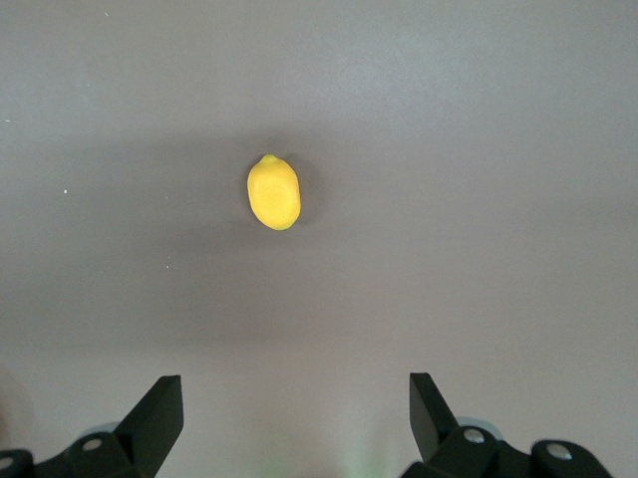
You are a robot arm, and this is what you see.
Query: I need to point straight at the lemon. How much left/right, how much up/down?
A) right 4.2cm, then up 9.2cm B) left 4.2cm, then down 9.2cm C) left 4.2cm, then up 9.2cm D) right 4.2cm, then down 9.2cm
Result: C)
Query: Along the gripper's forward direction, how far do the fingertips have left to the lemon?
A) 29.4cm B) 15.9cm
Result: A)
